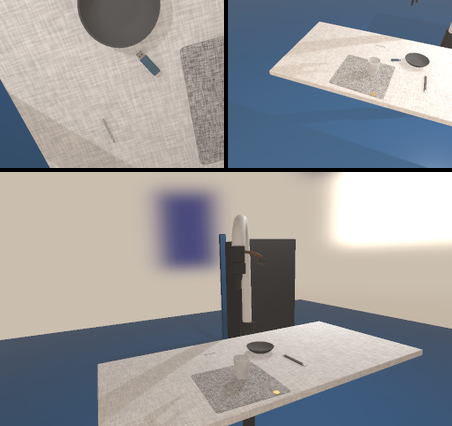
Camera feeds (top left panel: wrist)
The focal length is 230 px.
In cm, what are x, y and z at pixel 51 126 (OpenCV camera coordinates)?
(-12.2, 8.7, 47.1)

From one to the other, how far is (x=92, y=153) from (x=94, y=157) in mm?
12

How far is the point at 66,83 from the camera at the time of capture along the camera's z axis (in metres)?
0.439

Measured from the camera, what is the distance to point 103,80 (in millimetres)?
435

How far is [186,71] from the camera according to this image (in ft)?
1.385

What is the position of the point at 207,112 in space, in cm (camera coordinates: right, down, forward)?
(19.3, 5.8, 44.8)

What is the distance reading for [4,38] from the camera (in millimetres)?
416

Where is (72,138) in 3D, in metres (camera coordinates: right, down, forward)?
(-0.083, 0.115, 0.479)

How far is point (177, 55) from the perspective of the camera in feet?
1.362

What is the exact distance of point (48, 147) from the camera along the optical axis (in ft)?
1.601

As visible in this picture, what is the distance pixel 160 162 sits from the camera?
0.493m

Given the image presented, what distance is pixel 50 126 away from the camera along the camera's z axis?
0.471 m

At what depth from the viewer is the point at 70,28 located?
40.7 cm
